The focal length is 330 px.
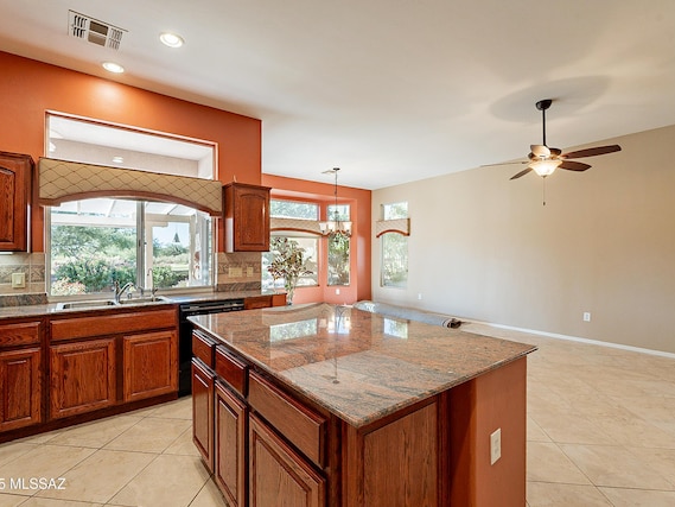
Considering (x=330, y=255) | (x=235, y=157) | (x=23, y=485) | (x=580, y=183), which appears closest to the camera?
(x=23, y=485)

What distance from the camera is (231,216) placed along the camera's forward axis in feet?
11.9

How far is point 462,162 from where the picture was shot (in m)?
5.96

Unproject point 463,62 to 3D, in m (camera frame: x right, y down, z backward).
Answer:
(1.07, -1.63, -2.84)

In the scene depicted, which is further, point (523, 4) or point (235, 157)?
point (235, 157)

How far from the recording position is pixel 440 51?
2691mm

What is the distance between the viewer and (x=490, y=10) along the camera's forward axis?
223cm

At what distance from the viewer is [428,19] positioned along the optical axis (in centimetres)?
233

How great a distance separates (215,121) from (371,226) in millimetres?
5350

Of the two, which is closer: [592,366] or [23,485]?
[23,485]

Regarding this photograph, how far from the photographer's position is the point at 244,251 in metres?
3.75

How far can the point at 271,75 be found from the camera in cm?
306

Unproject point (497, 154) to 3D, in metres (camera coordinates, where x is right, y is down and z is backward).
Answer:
(2.65, -1.63, -5.51)

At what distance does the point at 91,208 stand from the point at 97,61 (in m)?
1.35

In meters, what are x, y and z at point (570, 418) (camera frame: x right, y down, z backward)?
(1.90, 1.35, -2.71)

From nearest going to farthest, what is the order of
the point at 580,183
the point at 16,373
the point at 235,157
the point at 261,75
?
the point at 16,373, the point at 261,75, the point at 235,157, the point at 580,183

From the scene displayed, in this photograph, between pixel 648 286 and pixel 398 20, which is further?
pixel 648 286

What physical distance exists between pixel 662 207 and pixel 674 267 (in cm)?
78

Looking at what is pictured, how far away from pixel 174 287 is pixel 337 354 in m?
2.93

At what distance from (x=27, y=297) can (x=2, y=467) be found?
1288 millimetres

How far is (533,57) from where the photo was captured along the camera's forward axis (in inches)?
109

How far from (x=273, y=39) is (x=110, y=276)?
8.98 ft

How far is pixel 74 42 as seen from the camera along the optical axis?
8.49 feet
